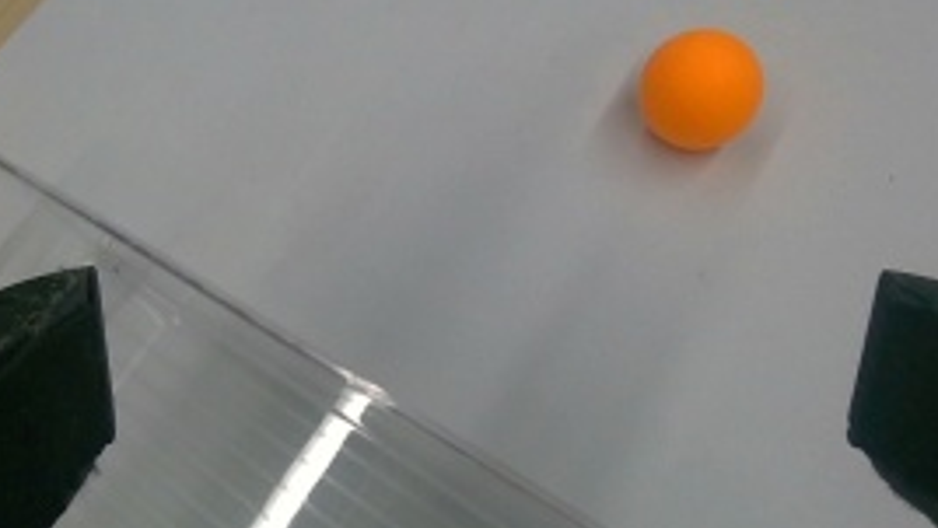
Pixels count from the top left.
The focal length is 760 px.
* **the orange ball width:** 3.8 centimeters
* **viewer distance to the orange ball:** 24.7 centimeters
